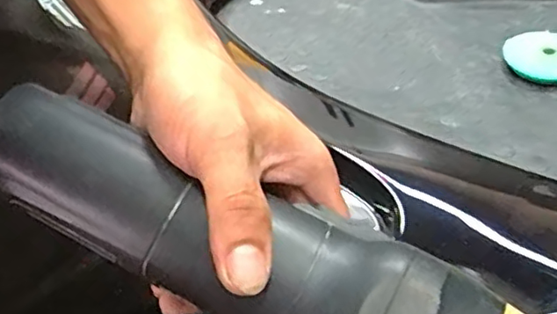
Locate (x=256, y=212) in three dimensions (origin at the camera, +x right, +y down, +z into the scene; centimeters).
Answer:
(-0.8, 2.0, 22.1)

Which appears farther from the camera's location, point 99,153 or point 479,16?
point 479,16

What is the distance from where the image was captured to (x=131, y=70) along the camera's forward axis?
280 mm

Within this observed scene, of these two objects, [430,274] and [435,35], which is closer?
[430,274]

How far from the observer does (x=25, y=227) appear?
1.313 feet

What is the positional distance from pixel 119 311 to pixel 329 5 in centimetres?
54.4

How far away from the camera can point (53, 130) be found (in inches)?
10.59

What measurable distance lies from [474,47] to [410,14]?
122mm

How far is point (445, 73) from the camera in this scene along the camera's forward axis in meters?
0.702

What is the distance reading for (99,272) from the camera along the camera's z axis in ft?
1.613

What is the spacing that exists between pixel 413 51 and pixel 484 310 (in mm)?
586

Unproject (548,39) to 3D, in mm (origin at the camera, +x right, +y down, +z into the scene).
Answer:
(313, -136, 688)

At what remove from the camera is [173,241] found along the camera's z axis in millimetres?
246

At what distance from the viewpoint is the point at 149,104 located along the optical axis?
256 millimetres

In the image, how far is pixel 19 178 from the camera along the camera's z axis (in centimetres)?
26.6

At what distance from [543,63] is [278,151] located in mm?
518

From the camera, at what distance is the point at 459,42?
751 millimetres

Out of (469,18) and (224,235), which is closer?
(224,235)

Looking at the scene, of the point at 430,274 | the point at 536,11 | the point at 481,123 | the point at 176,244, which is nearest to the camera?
the point at 430,274

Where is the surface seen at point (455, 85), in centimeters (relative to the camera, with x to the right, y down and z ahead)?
(20.1, -8.0, 67.5)

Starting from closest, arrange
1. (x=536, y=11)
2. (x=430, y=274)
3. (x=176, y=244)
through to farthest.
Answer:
(x=430, y=274) < (x=176, y=244) < (x=536, y=11)

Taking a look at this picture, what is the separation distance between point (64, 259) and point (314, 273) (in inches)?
9.33

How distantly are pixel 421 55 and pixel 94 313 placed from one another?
1.605ft
